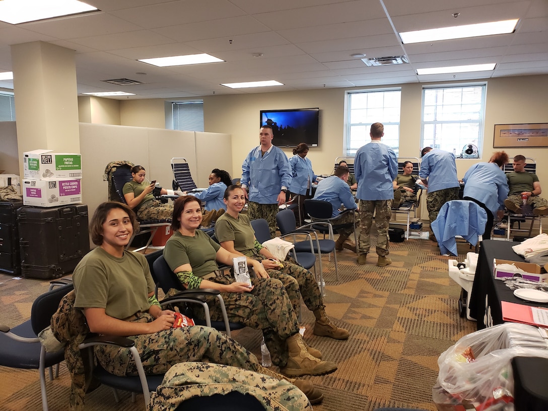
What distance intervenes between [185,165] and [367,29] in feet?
13.9

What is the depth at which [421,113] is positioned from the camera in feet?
25.3

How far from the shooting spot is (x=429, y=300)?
3781mm

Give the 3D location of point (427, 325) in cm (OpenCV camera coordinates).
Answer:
(122, 95, 325)

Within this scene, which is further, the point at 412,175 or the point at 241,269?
the point at 412,175

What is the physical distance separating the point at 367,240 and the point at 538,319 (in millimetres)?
3424

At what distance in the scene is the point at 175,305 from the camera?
2.38 metres

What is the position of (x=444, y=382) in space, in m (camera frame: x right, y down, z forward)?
(0.64, 0.66, 1.52)

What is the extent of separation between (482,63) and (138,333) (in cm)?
608

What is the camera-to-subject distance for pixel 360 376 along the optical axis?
8.22 ft

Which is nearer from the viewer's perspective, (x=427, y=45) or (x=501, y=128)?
(x=427, y=45)

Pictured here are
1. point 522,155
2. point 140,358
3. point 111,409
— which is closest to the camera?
point 140,358

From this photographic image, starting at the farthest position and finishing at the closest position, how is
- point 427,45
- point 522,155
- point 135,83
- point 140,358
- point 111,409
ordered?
point 135,83, point 522,155, point 427,45, point 111,409, point 140,358

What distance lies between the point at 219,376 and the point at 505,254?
2.43m

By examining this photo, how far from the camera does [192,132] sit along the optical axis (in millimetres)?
7840

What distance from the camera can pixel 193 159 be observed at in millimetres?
7883

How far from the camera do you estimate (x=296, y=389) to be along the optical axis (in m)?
1.05

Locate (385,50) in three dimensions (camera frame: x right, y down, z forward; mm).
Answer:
(1401, -1945, 5133)

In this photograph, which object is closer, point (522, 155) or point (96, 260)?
point (96, 260)

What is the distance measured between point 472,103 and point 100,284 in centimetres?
757

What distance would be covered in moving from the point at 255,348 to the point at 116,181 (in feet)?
10.4

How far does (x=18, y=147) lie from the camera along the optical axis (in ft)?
16.0

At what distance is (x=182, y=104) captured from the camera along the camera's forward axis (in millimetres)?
9969
